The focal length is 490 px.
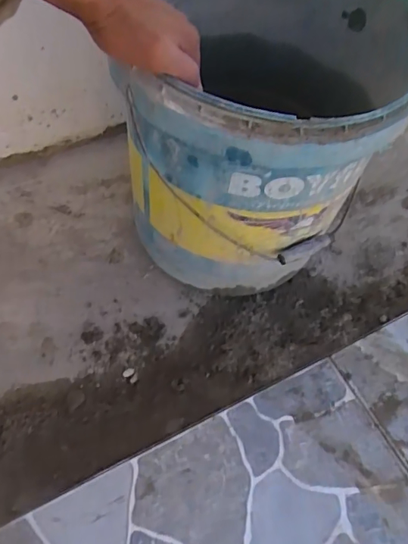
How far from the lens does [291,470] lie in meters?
0.536

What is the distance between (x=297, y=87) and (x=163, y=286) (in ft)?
1.058

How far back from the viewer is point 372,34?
56.4 cm

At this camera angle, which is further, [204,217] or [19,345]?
[19,345]

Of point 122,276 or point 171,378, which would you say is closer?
point 171,378

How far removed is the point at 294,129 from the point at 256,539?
39.1 centimetres

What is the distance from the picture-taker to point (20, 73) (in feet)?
2.106

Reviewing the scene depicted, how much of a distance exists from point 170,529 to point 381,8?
0.598m

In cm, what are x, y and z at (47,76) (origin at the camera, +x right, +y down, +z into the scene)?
(-21.9, -27.3, 67.1)

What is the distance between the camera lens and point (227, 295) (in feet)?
2.191

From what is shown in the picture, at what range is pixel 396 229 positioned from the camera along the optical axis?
30.84 inches

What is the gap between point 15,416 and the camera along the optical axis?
56.0 cm

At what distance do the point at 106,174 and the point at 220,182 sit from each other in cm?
36.3

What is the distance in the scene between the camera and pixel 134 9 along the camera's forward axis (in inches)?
15.24

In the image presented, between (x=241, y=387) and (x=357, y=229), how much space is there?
339 mm

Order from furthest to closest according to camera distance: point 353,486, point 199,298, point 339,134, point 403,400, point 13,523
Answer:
1. point 199,298
2. point 403,400
3. point 353,486
4. point 13,523
5. point 339,134

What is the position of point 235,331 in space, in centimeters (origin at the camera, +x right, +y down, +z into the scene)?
(4.0, 7.6, 64.5)

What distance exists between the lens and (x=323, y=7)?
1.972ft

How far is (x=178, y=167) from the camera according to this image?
0.481 meters

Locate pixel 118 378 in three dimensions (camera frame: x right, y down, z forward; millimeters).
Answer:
(-104, 128, 601)

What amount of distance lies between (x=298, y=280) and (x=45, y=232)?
371mm

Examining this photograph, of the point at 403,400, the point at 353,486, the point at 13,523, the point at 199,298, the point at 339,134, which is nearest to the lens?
the point at 339,134

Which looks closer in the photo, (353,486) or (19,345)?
(353,486)
